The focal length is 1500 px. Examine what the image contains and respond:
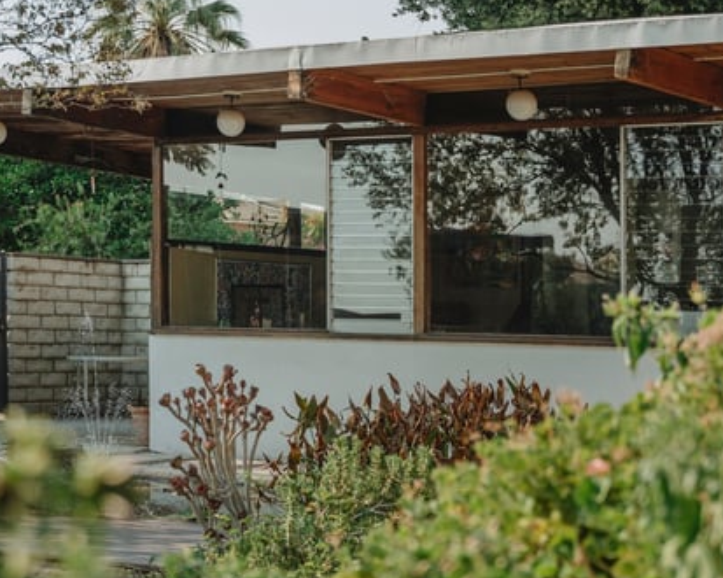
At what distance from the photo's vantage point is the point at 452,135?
1099 cm

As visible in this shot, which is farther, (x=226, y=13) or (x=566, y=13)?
(x=226, y=13)

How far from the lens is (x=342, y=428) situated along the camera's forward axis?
6.81m

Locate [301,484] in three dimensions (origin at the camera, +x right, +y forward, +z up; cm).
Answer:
(-25, 622, -80)

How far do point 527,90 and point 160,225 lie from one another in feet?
11.2

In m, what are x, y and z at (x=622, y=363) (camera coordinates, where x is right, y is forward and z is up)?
(1.75, 10.11, -0.50)

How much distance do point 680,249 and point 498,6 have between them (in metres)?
9.27

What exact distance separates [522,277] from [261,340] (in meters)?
2.16

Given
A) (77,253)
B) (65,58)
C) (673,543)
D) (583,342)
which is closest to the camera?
(673,543)

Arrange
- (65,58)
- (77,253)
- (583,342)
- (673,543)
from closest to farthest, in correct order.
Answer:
(673,543) < (65,58) < (583,342) < (77,253)

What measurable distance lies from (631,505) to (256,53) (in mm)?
7517

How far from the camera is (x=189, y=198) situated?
1212 cm

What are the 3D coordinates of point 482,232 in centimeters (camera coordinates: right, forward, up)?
(87, 1082, 41)

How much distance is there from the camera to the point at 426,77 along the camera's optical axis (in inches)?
400

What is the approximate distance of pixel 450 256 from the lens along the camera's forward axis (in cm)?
1096

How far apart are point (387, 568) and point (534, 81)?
8032 millimetres

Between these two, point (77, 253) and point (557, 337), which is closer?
point (557, 337)

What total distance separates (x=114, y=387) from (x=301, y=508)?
9.98m

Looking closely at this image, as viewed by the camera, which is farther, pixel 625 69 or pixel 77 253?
pixel 77 253

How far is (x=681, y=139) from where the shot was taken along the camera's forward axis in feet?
33.7

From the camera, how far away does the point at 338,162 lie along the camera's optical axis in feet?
37.6

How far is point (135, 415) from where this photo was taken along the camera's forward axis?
43.5 ft

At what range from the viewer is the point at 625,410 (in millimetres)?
2825
